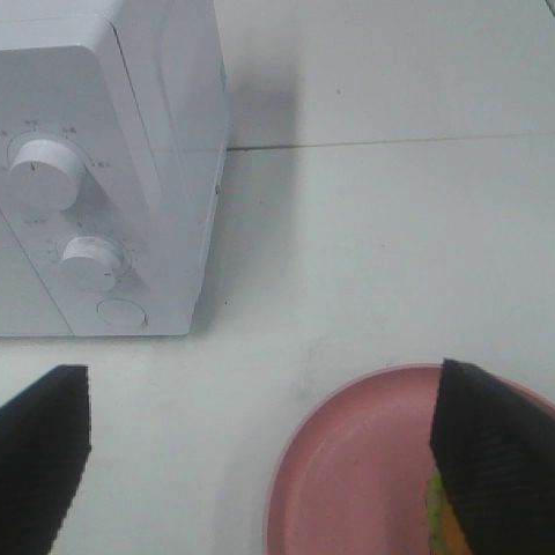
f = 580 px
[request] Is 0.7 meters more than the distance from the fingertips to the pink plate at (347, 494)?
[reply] Yes.
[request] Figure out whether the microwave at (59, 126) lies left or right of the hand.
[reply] Left.
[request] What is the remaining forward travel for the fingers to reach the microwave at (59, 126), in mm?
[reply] 209 millimeters.
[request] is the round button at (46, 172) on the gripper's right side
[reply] No.
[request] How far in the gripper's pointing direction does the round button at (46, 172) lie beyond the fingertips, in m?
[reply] 0.204 meters.
